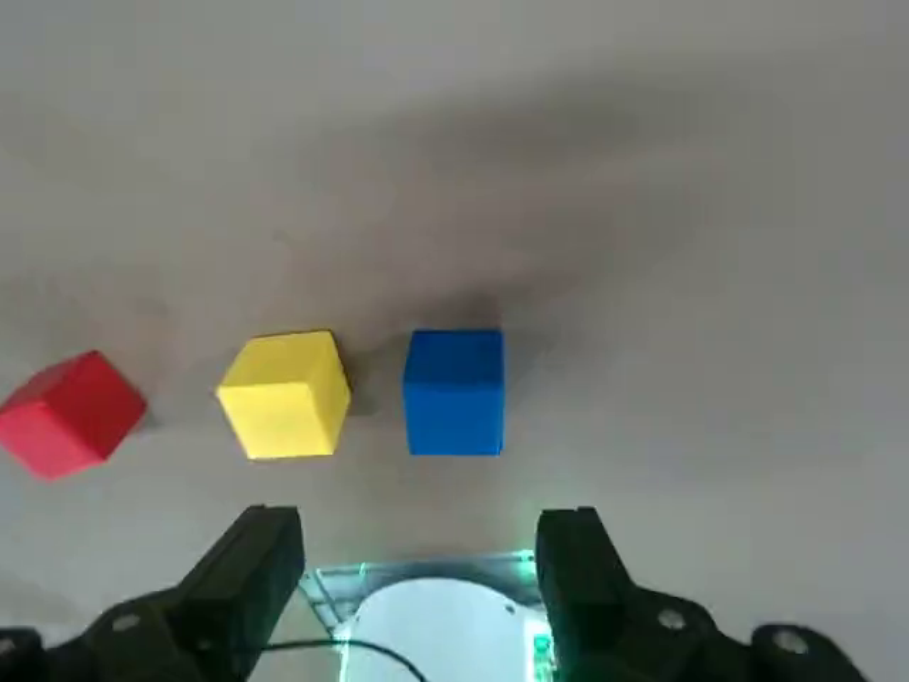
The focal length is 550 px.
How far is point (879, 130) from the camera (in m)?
0.23
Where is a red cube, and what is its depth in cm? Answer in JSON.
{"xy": [64, 419], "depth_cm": 28.9}
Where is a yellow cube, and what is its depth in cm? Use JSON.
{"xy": [281, 391], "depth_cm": 26.4}
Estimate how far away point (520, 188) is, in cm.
25.3
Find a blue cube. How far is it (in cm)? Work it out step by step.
Pixel: (456, 368)
Edge pixels: (453, 330), (453, 453)
Apparent size = 453 - 330 = 123 px
True size ~ 6.5 cm
Depth = focal length * true size / apparent size = 550 * 6.5 / 123 = 29.1 cm
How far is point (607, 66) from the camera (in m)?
0.22
